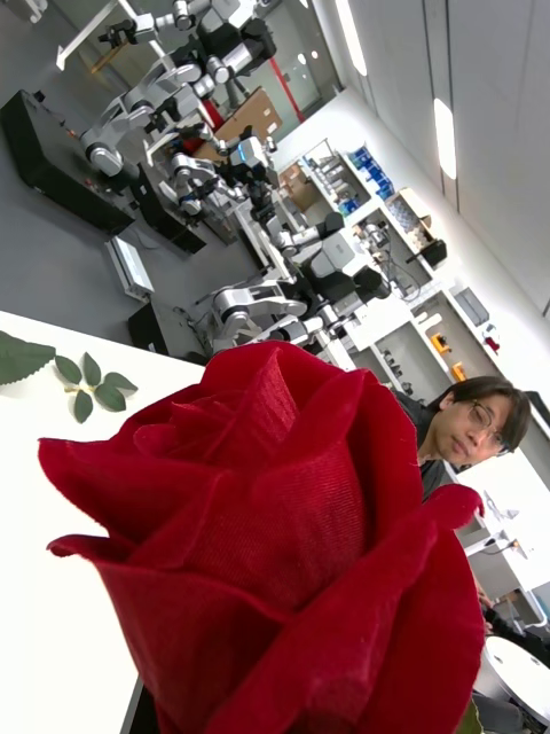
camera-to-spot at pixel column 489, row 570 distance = 8.7ft
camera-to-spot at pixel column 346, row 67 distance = 18.6ft
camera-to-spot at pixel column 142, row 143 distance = 15.1ft
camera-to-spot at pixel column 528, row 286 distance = 15.4ft
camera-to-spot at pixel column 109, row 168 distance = 8.6ft
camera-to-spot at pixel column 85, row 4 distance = 13.9ft
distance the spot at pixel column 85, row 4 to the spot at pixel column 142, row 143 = 4.3ft
